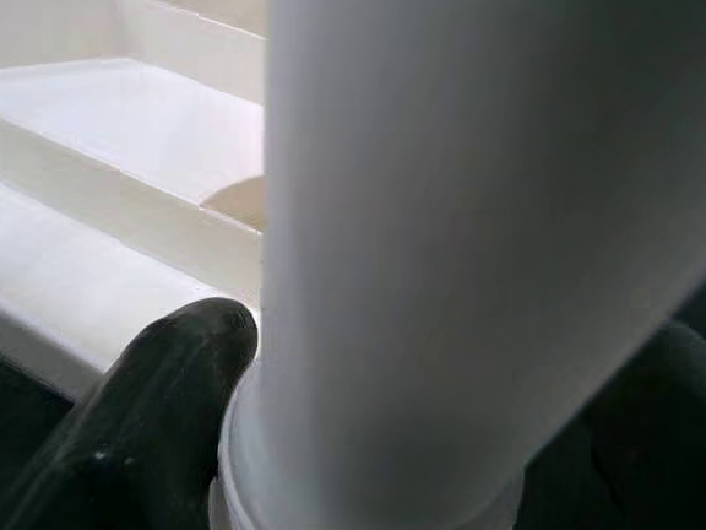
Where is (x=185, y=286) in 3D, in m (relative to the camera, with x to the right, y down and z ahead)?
(-0.050, 0.007, 0.148)

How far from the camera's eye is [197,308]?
7.7 centimetres

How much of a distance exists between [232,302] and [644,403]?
63mm

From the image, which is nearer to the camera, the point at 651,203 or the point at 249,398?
the point at 651,203

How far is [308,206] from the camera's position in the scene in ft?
0.203

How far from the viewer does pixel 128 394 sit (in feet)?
0.199

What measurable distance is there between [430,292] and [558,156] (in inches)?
0.78

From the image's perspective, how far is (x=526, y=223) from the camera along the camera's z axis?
0.160 feet

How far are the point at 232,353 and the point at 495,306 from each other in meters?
0.038

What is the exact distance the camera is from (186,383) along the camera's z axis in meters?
0.064

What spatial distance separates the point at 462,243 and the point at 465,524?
1.59 inches

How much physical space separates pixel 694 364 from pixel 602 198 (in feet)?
0.119

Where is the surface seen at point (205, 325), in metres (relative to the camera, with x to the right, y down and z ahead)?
(-0.022, 0.009, 0.072)

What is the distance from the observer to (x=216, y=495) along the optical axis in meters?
0.065

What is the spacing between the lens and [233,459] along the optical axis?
0.066 m

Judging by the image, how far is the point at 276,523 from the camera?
6.3cm

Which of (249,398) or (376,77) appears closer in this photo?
(376,77)

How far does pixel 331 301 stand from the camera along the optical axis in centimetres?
6.2

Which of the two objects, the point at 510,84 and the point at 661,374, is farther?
the point at 661,374

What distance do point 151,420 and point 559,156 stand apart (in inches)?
2.08

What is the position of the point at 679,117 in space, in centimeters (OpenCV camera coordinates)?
(2.8, -1.3, 4.2)
